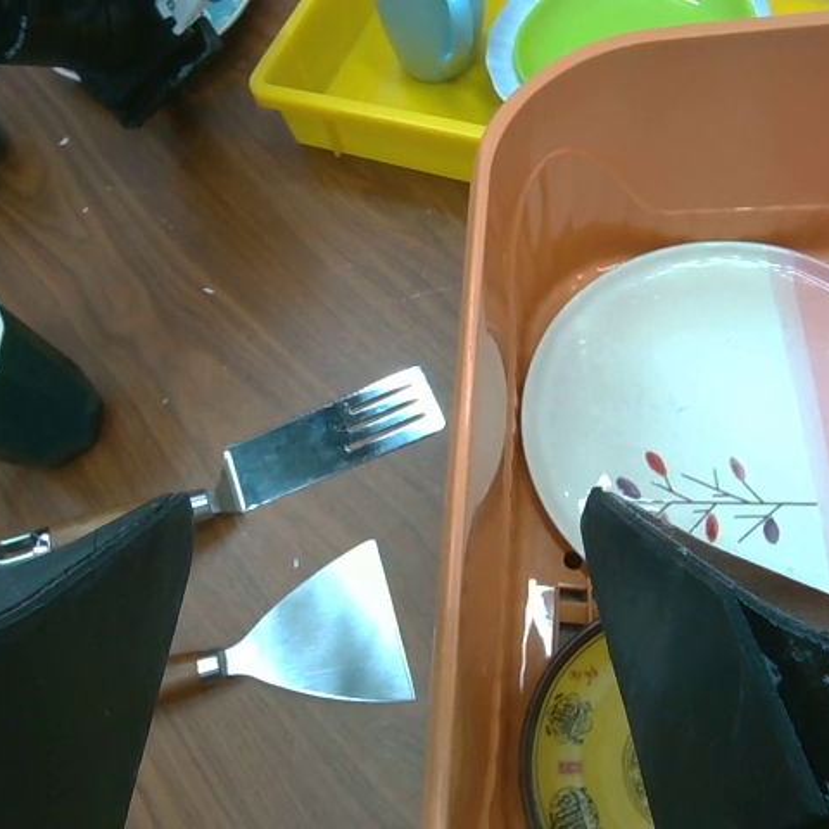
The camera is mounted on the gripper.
How far left/right must the TCP travel to sit in line with the yellow patterned plate at x=579, y=767? Answer: Should be 8.5 cm to the right.
left or right to line up w/ the lime green plate at x=560, y=26? Answer: The lime green plate at x=560, y=26? right.
Estimate how much forward motion is left before the fingertips come level with the lime green plate at x=560, y=26. Answer: Roughly 42.8 cm ahead of the tips.
